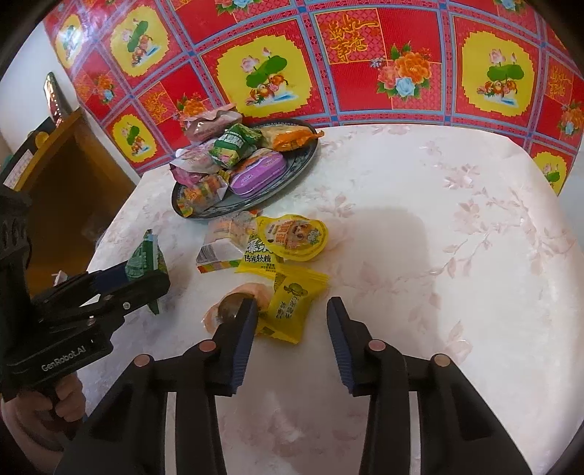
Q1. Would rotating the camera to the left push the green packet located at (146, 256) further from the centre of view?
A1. No

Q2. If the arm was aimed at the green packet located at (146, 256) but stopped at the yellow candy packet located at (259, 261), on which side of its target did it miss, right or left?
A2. Right

